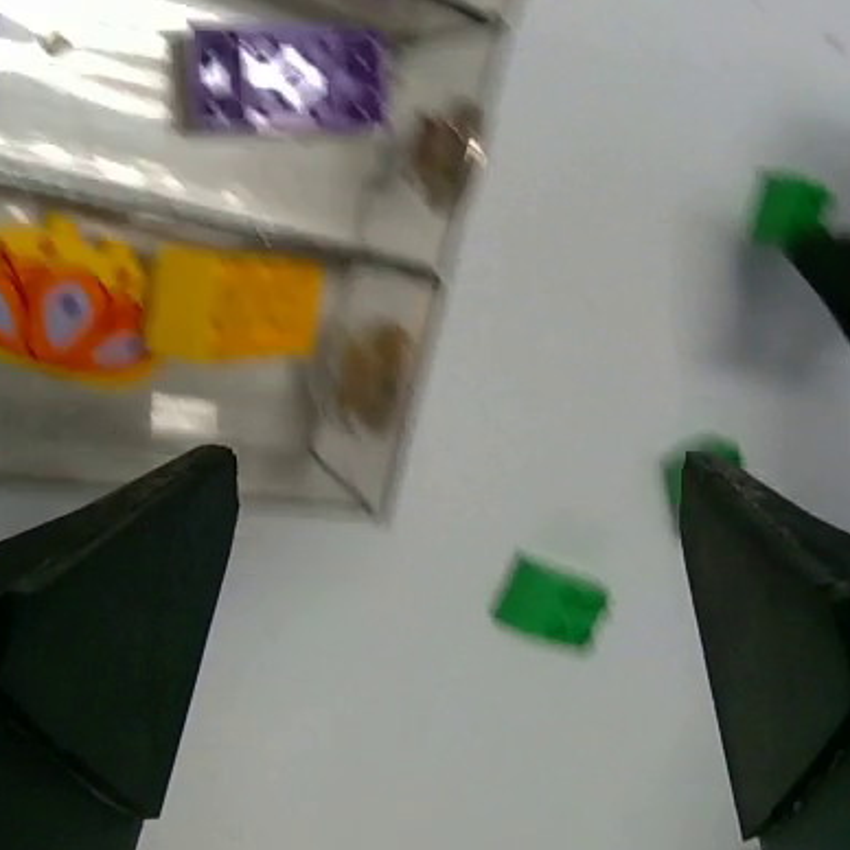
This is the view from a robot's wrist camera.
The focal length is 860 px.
<question>Find the true width of the purple lego at 261,79.
a. 1.7cm b. 0.9cm c. 0.5cm d. 3.2cm</question>
<answer>d</answer>
<question>gripper aperture needed for the green lego at 548,603?
a. 3.3cm b. 1.6cm</question>
<answer>a</answer>
<question>What's the as-the-crow-flies distance from the green lego at 548,603 to the purple lego at 261,79?
a. 40.9cm b. 24.7cm c. 67.8cm d. 14.9cm</question>
<answer>b</answer>
<question>For this image, determine the depth of the purple lego at 261,79.
a. 10.0cm b. 16.4cm c. 26.7cm d. 43.6cm</question>
<answer>c</answer>
<question>Give the depth of the green lego at 548,603 relative to the camera.
a. 66.6cm b. 115.5cm c. 200.4cm d. 38.4cm</question>
<answer>d</answer>
<question>From the image, estimate how long the purple lego at 261,79 really is.
a. 6.4cm b. 51.0cm c. 25.5cm d. 12.7cm</question>
<answer>a</answer>
